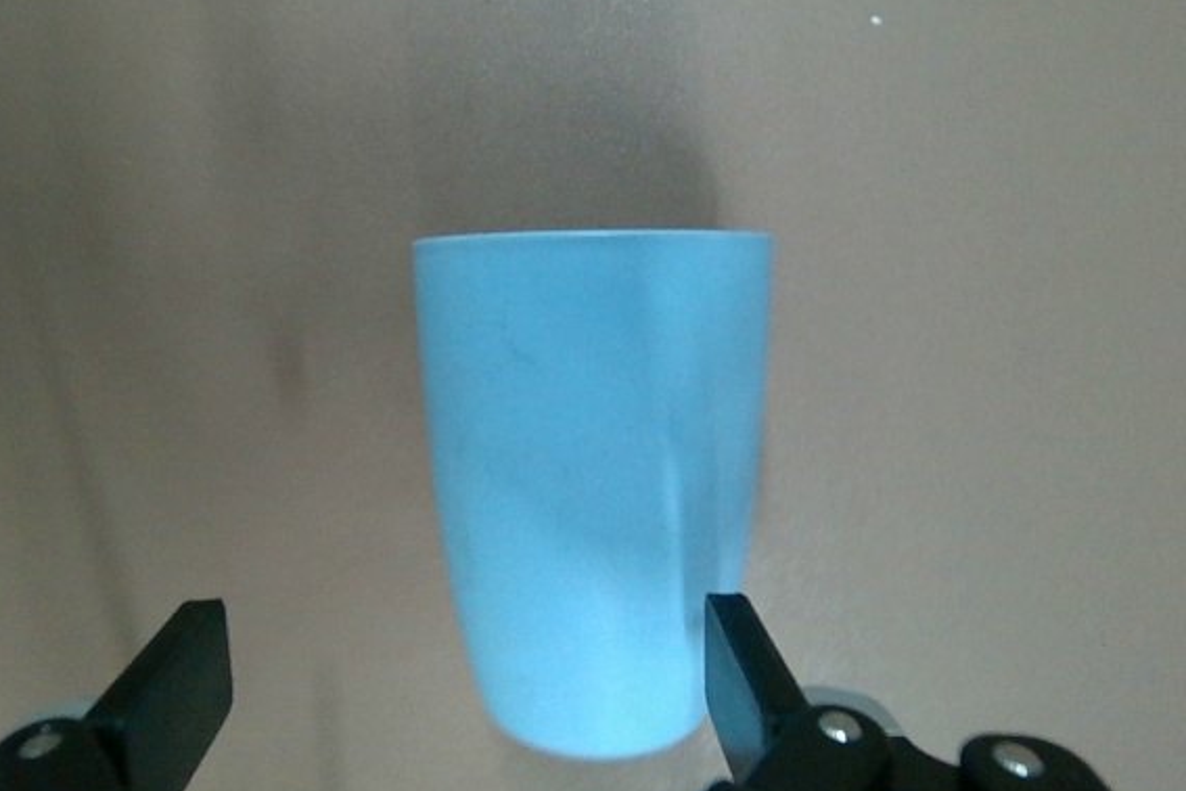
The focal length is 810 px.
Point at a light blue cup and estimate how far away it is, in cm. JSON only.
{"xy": [597, 358], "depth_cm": 14.8}
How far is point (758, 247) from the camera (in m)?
0.18
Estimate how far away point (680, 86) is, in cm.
21.0
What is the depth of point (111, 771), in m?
0.10
